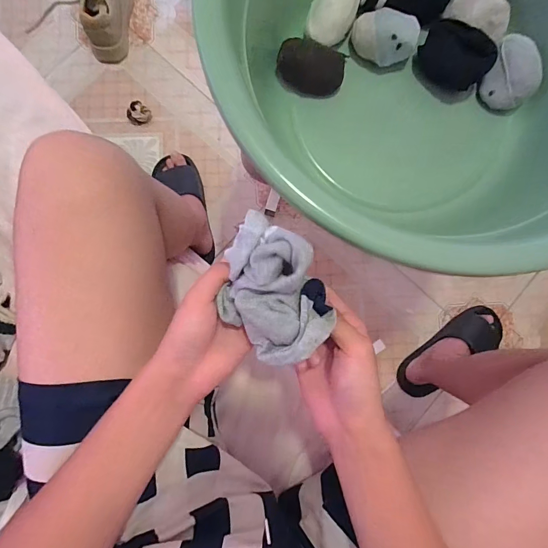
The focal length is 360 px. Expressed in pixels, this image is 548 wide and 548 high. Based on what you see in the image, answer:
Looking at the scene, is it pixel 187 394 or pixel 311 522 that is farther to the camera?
pixel 311 522

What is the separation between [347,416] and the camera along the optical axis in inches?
11.72

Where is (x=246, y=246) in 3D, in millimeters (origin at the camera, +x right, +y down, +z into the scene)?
(-21, -22, 281)

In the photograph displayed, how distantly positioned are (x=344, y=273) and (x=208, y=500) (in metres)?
0.625

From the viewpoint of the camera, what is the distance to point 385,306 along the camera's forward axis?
0.889 metres

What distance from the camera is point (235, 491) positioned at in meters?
0.385

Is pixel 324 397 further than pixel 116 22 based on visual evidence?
No

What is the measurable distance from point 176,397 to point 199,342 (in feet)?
0.159

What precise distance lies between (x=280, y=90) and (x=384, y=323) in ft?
2.009

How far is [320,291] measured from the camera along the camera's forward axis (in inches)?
11.69

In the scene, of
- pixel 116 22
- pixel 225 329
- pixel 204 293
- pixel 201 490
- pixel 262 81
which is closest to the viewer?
pixel 204 293

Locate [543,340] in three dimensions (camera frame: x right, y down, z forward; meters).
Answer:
(0.672, 0.165, 0.897)

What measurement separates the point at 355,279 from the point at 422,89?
49.0cm

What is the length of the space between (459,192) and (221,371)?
38.6 cm

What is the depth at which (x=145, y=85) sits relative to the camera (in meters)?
0.892

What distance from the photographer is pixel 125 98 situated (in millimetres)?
883

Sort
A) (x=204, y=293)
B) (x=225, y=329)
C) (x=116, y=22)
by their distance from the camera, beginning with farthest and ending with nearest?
(x=116, y=22), (x=225, y=329), (x=204, y=293)

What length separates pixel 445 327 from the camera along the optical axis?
87.4 cm

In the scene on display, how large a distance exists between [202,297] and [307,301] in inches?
3.39

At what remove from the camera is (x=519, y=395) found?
1.217ft

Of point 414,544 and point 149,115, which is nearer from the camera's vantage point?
point 414,544

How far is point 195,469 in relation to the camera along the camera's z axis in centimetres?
36.7

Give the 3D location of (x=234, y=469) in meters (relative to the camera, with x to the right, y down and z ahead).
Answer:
(-0.043, 0.211, 0.390)
